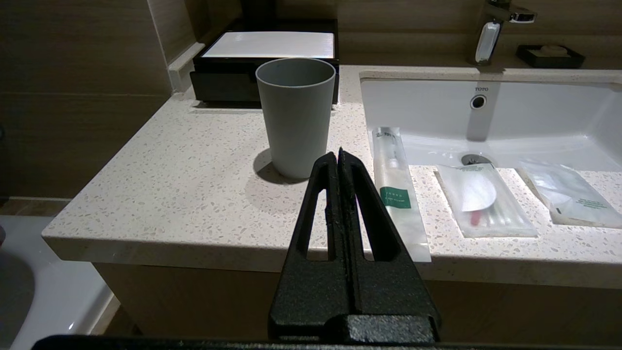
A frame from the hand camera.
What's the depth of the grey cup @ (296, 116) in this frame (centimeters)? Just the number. 30.0
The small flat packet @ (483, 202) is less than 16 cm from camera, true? no
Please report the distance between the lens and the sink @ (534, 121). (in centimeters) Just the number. 60.4
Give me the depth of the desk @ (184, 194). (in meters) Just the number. 0.332
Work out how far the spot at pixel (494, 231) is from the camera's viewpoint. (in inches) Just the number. 11.3
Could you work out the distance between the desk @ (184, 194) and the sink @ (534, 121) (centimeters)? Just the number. 63.9
